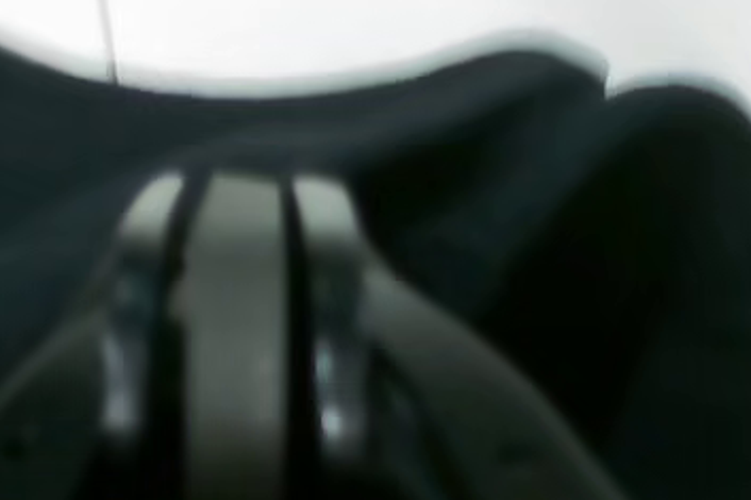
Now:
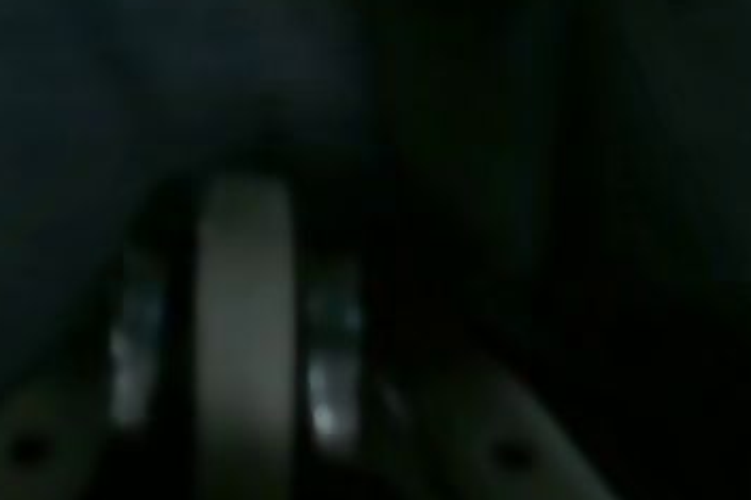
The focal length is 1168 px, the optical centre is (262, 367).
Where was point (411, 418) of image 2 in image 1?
on the gripper
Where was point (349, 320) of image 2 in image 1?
on the gripper
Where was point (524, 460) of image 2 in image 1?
on the gripper
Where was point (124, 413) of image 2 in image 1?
on the gripper
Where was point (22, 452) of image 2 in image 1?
on the gripper
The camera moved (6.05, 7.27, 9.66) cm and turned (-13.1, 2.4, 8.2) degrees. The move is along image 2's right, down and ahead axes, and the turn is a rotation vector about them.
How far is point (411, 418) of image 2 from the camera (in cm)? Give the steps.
In image 1: it moves with the camera, so can't triangulate
Depth: about 8.7 cm
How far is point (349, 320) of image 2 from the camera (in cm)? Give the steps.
In image 1: it moves with the camera, so can't triangulate
Depth: about 9.7 cm
